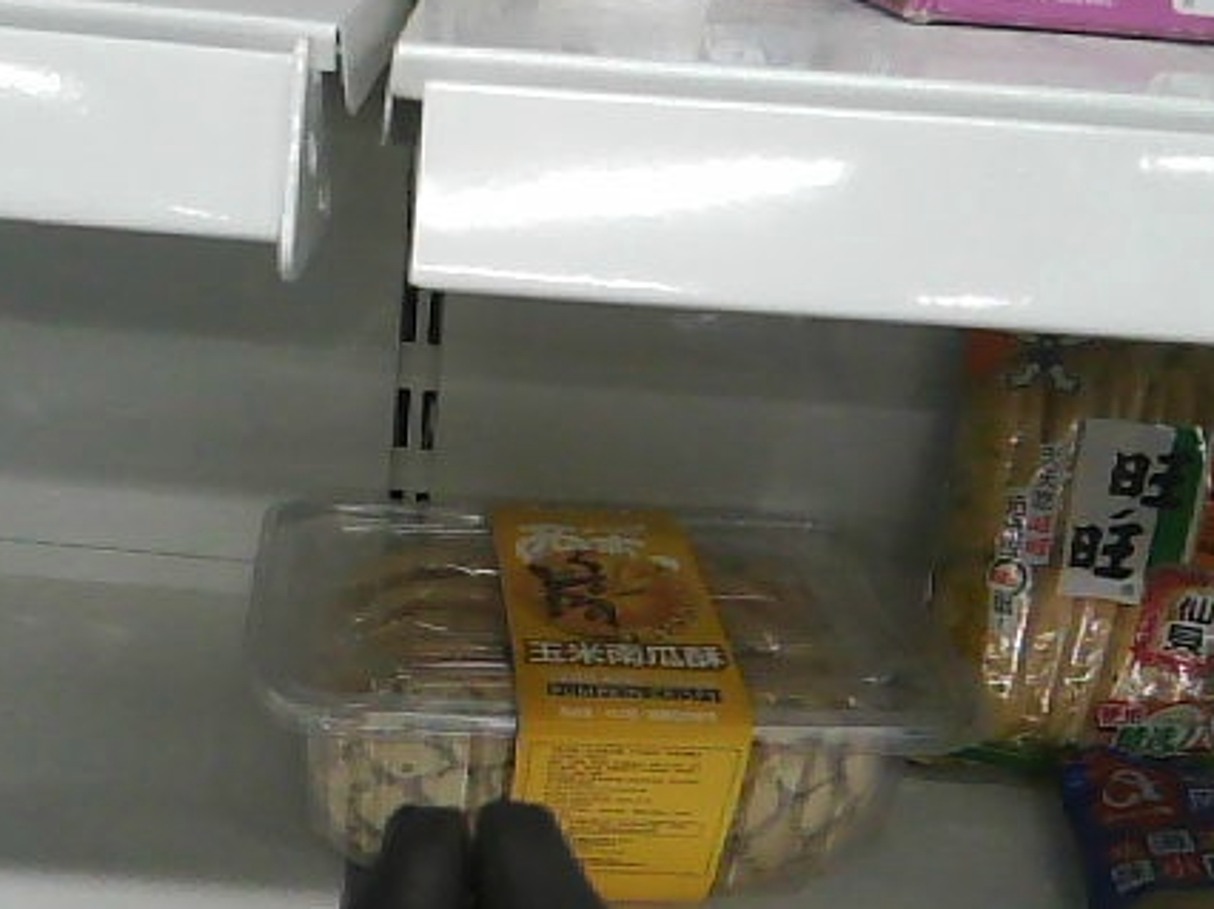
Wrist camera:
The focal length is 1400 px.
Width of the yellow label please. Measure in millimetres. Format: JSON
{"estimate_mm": 74}

